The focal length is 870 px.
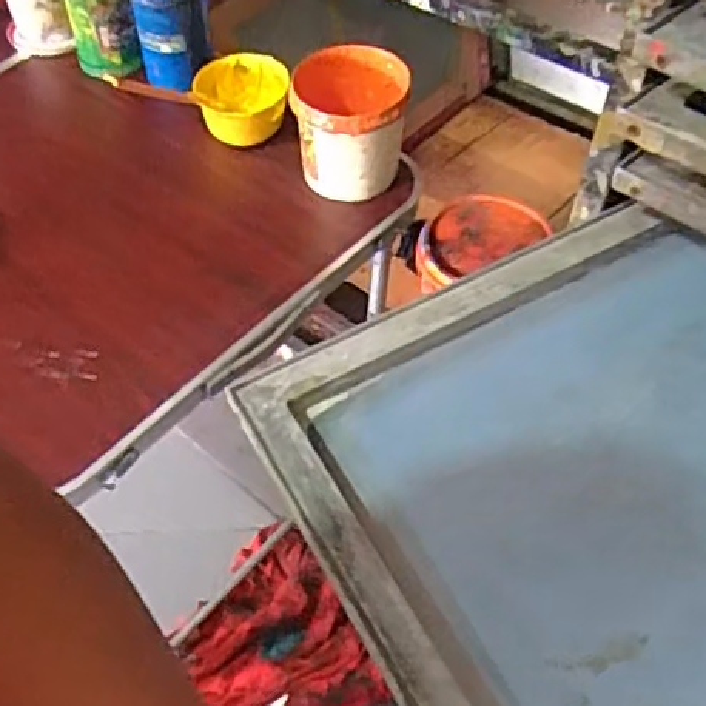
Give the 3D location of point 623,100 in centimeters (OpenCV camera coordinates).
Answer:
(22.6, -21.3, 75.3)

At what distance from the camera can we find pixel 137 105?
1059mm

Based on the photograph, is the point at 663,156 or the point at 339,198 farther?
the point at 339,198

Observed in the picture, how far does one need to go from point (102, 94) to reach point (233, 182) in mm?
241

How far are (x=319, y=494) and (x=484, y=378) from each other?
193mm

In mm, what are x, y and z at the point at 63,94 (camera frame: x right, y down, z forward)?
(-382, -342, 1102)

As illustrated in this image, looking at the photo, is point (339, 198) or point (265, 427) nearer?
point (265, 427)

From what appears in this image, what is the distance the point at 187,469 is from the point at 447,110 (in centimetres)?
91.1

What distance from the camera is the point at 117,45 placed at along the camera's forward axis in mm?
1053

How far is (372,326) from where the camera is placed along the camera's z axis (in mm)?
792

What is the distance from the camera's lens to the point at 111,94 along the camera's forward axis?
1098mm

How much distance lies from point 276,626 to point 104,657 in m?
1.047

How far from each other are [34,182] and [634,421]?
0.716 meters

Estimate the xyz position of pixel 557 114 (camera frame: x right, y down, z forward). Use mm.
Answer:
(433, -512, 1898)

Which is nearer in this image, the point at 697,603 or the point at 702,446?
the point at 697,603

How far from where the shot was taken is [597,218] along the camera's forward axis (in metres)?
0.868

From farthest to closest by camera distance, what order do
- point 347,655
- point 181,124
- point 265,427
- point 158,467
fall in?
point 158,467
point 347,655
point 181,124
point 265,427

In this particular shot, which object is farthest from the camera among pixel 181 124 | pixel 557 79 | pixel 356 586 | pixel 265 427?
pixel 557 79

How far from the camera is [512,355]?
800 mm

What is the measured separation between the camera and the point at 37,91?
1108mm

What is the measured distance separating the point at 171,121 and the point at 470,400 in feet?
1.736

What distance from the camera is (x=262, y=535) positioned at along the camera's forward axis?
4.703ft

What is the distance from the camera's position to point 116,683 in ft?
1.142
